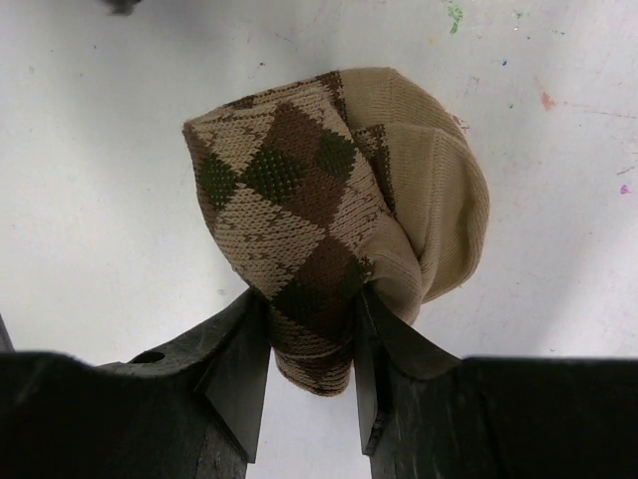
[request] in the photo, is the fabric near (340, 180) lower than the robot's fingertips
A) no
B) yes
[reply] A)
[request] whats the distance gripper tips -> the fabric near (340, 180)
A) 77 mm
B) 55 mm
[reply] B)
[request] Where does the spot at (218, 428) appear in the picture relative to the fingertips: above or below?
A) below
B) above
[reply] A)
